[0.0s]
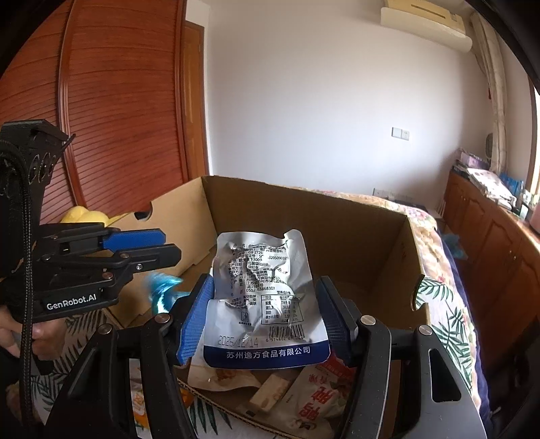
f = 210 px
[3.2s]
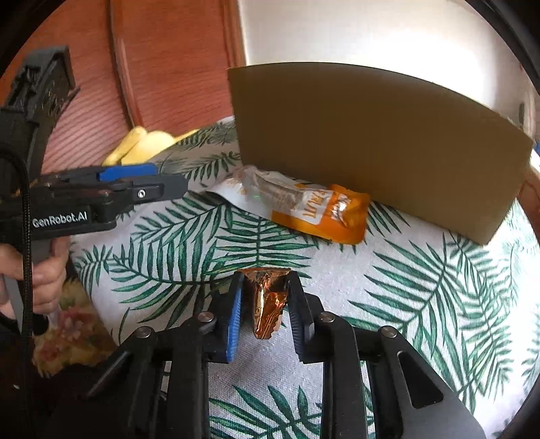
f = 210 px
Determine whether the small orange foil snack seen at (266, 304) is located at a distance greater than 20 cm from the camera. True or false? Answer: False.
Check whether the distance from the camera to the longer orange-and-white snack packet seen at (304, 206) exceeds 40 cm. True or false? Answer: False.
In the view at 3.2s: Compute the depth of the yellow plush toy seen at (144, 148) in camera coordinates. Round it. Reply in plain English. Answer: Close to 56 cm.
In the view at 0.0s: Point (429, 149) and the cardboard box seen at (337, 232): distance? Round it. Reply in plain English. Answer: Around 187 cm.
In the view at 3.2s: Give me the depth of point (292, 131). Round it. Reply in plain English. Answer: Roughly 18 cm from the viewpoint.
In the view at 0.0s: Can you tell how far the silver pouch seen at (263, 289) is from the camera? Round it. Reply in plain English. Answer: Maybe 10 cm.
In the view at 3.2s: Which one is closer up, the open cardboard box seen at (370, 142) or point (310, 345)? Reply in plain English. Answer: Point (310, 345) is in front.
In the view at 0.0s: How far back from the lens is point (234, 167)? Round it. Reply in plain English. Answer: Roughly 219 cm from the viewpoint.
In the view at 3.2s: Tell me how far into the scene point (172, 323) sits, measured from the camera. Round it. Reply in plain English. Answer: 11 cm or so.
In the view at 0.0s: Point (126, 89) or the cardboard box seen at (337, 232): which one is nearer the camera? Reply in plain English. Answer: The cardboard box seen at (337, 232) is nearer.
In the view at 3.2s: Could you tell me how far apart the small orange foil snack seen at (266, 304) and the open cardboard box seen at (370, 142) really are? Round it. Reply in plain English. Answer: Roughly 14 cm.
